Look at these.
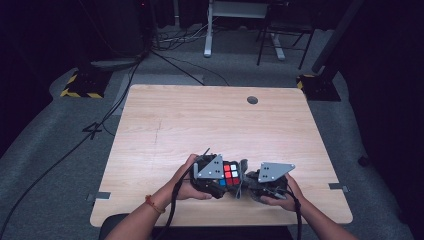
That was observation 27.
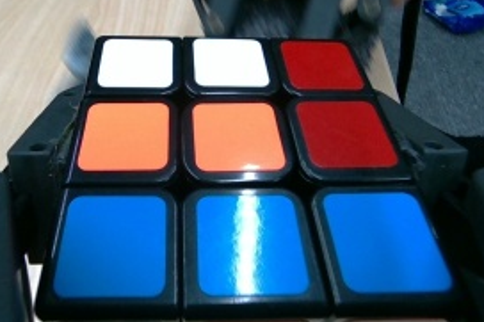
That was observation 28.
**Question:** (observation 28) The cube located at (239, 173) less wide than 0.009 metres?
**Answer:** No

